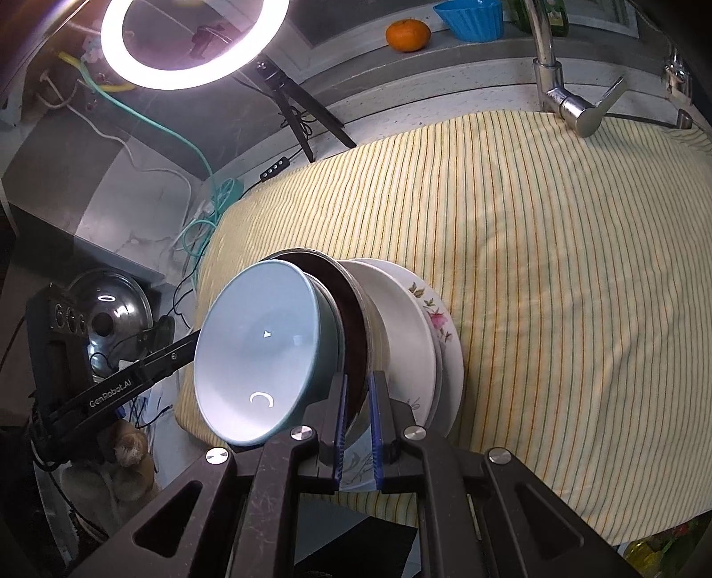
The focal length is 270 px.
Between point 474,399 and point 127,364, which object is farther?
point 127,364

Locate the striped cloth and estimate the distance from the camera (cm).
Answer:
(556, 266), 17.9 cm

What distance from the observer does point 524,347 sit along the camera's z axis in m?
0.178

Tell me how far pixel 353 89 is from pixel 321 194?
0.238 m

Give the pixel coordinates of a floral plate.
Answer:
(438, 327)

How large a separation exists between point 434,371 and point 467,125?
11.51 inches

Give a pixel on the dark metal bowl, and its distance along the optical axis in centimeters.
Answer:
(351,311), 15.0 centimeters

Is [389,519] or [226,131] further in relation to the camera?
[226,131]

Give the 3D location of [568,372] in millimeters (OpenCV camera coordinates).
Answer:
(155, 47, 154)

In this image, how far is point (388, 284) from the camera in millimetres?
192

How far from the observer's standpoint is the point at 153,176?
1.627 feet

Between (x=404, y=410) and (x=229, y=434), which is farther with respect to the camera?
(x=229, y=434)

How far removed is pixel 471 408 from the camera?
0.186m

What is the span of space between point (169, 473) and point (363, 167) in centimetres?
69.7

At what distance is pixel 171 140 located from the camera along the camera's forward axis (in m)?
0.463

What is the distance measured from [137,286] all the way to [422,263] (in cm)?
74.0

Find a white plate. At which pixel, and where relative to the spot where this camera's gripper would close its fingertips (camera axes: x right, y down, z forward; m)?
(400, 320), offset (0.028, -0.028, 0.057)

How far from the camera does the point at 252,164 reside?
55.9 cm

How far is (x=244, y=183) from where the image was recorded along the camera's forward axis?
567 mm

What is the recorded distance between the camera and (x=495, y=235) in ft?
0.695

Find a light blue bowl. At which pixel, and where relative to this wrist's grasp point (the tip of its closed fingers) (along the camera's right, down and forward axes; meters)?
(258,351), offset (-0.064, -0.010, 0.036)

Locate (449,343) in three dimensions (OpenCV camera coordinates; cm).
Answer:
(6.5, 2.5, 18.5)
